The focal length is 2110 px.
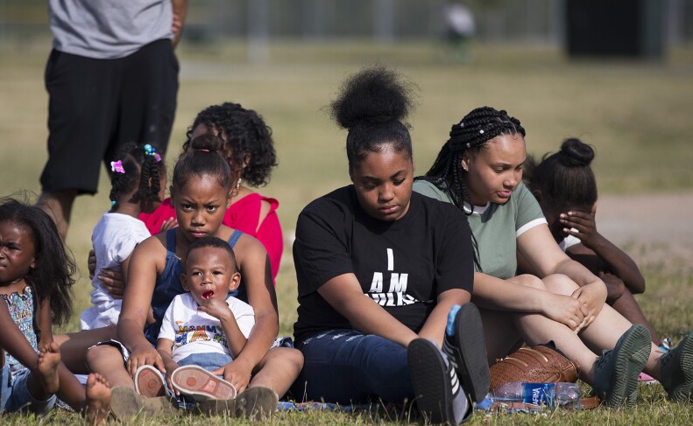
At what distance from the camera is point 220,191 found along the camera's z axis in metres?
8.55

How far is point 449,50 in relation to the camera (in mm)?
77279

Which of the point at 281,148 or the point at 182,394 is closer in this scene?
the point at 182,394

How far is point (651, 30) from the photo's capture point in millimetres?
68665

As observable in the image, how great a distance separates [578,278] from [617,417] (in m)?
1.32

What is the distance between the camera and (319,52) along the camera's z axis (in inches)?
3138

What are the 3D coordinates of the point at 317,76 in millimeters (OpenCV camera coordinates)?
(-739, -3494, 53918)

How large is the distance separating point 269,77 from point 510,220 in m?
44.8

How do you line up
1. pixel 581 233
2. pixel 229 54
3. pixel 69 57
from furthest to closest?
1. pixel 229 54
2. pixel 69 57
3. pixel 581 233

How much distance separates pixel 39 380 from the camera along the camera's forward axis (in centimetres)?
736

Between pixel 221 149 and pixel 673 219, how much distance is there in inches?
473

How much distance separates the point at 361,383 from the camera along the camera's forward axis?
310 inches

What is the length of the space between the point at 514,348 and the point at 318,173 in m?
20.0

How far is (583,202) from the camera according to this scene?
1024 centimetres

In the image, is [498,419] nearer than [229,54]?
Yes

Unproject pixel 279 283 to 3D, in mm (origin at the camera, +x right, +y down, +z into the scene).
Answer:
(-481, 506, 15021)

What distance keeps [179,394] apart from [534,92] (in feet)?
130

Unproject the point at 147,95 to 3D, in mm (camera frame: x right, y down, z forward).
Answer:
(-1145, -676, 12141)

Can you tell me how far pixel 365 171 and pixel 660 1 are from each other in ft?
201

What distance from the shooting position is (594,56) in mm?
71973

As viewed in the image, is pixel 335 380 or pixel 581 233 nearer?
pixel 335 380

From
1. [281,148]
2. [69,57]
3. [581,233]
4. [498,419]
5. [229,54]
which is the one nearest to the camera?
[498,419]

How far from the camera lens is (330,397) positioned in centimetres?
822
